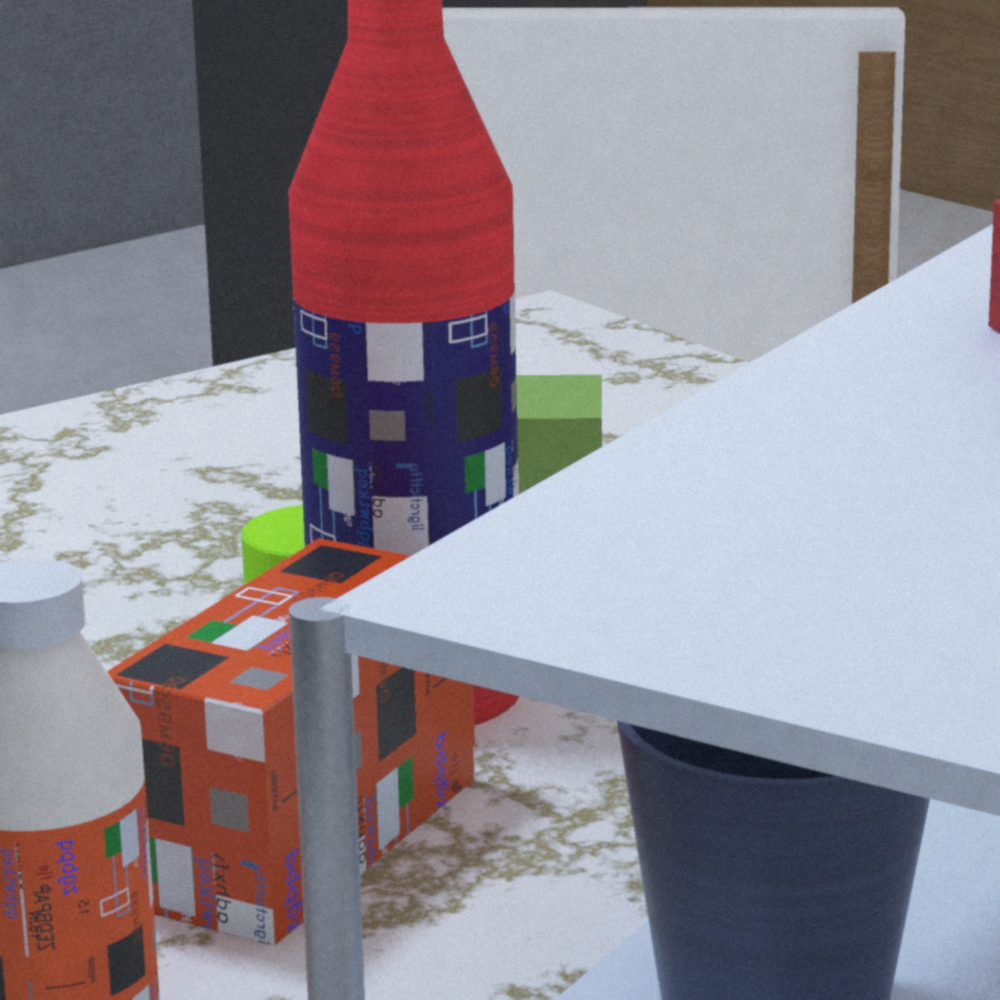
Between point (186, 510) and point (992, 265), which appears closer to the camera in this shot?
point (992, 265)

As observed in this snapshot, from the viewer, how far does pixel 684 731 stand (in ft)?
2.029

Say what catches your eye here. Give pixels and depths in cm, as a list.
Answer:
- cup (768, 872): 73.0 cm

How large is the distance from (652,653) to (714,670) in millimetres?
17

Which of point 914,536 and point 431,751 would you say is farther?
point 431,751

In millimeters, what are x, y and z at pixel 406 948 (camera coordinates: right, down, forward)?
(-28, 135, 849)

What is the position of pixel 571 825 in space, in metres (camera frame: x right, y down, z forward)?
(0.023, 0.106, 0.922)

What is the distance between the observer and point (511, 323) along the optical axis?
37.96 inches

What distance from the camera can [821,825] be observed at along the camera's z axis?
723 mm

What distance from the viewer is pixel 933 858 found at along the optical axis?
87.6cm

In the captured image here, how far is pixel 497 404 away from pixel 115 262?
374.6 cm

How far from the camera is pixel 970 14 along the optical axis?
4.768 meters

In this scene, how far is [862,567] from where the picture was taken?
2.243ft

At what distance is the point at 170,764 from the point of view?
33.34 inches

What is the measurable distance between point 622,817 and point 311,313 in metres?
0.197

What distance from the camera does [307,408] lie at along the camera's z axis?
967 millimetres

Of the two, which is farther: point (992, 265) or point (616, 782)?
point (616, 782)

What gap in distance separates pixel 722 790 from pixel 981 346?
0.633 ft
